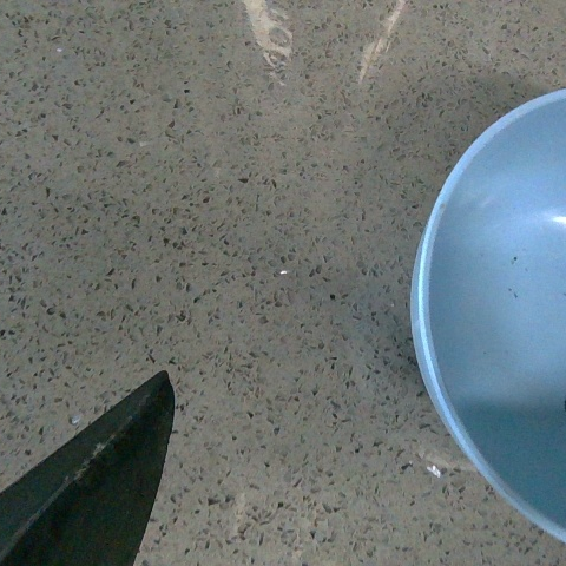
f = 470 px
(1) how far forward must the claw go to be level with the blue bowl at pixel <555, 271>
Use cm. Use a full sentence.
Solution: Only counting the approach direction, the blue bowl at pixel <555, 271> is forward of the fingertip plane by 8.6 centimeters.
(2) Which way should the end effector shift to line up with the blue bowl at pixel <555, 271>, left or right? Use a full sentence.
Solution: For alignment with the blue bowl at pixel <555, 271>, the direction of travel is right.
